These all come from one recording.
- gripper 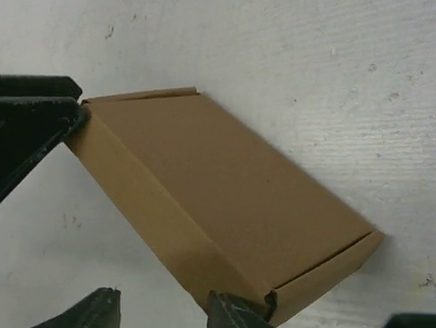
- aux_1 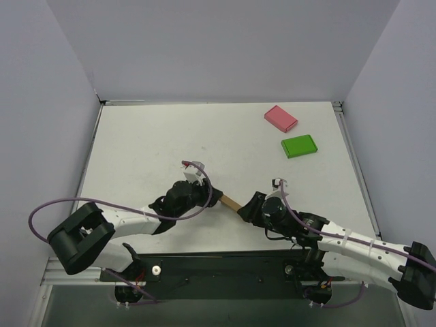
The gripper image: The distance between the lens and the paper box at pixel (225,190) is 17.8 centimetres.
